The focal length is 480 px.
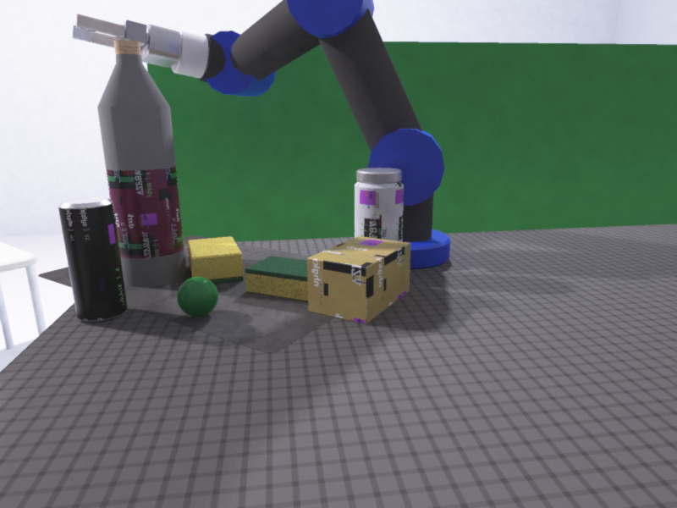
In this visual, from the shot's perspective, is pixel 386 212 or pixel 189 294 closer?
pixel 189 294

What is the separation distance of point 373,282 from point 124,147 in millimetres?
352

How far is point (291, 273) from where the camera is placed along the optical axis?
59.8cm

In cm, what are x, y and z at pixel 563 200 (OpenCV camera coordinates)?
(59.2, -14.2, 127.3)

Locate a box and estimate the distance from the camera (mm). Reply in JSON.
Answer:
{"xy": [358, 278], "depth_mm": 516}

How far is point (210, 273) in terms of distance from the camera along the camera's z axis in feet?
2.137

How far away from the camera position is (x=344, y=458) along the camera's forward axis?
1.050 feet

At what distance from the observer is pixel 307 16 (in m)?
0.652

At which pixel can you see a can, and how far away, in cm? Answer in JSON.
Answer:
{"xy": [93, 258], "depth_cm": 51.5}

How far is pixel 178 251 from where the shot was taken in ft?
2.199

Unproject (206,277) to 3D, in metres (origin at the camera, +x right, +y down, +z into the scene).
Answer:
(-0.177, 0.031, 0.651)

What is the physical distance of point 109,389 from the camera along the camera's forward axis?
40.5 centimetres

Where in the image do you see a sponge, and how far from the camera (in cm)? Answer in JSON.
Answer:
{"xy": [216, 260], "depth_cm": 64.9}

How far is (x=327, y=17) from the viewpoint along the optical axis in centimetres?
64.8

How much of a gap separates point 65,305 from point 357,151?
202.2 cm

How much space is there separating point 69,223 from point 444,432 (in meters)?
0.420

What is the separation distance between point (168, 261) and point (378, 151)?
1.075ft

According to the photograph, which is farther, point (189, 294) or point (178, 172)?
point (178, 172)

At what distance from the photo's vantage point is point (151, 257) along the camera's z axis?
0.642m

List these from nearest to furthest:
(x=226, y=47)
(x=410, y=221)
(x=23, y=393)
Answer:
(x=23, y=393) → (x=410, y=221) → (x=226, y=47)
